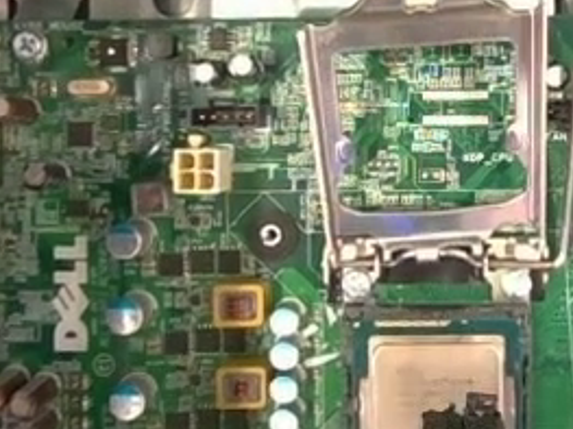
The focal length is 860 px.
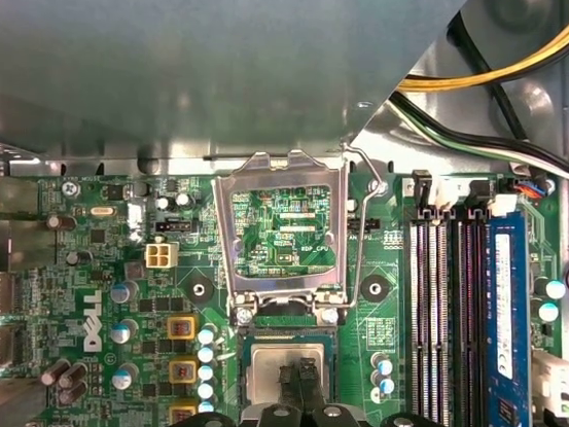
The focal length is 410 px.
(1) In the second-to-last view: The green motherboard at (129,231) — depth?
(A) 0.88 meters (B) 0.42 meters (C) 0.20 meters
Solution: C
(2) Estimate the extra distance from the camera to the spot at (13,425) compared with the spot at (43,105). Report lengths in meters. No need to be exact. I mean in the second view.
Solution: 0.04 meters
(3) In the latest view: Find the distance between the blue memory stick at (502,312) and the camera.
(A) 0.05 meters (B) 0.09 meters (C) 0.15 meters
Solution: C
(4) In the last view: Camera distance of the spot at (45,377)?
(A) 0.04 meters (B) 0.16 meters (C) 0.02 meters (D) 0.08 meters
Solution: B
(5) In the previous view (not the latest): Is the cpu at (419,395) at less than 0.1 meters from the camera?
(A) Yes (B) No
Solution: B
